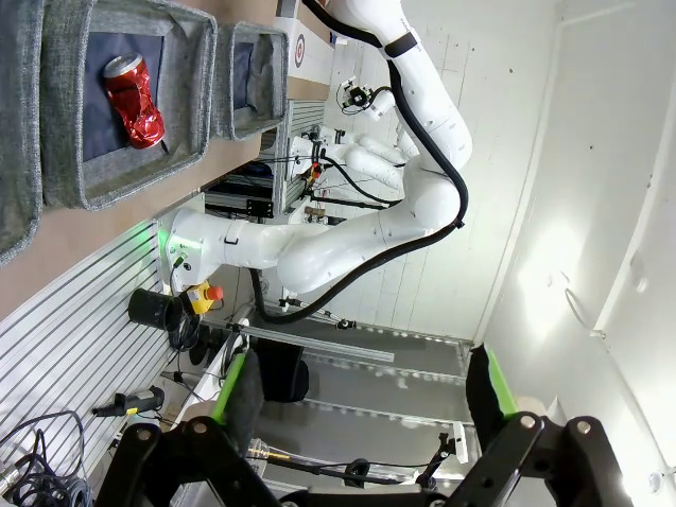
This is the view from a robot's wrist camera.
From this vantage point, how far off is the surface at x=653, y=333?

Approximately 1.49 meters.

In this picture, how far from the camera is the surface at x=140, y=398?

Approximately 0.77 meters.

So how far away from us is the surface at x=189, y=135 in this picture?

Approximately 0.54 meters.

